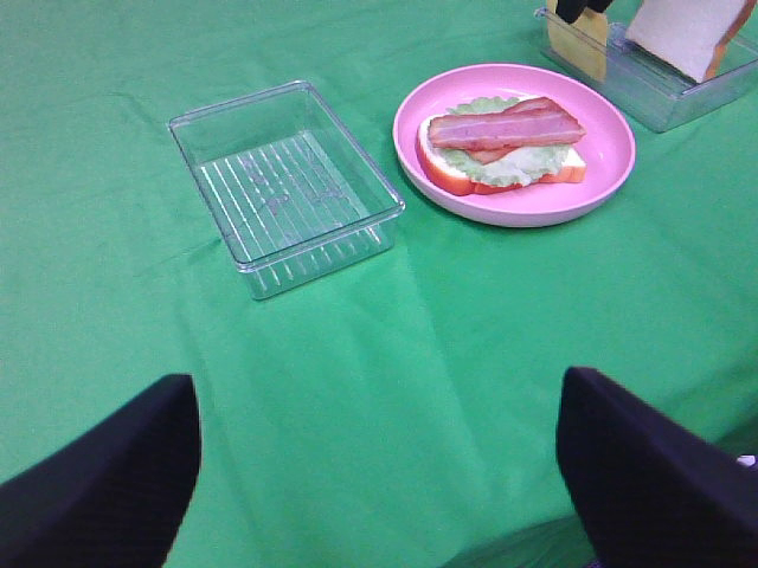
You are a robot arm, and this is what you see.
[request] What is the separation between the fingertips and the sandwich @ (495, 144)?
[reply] approx. 42 centimetres
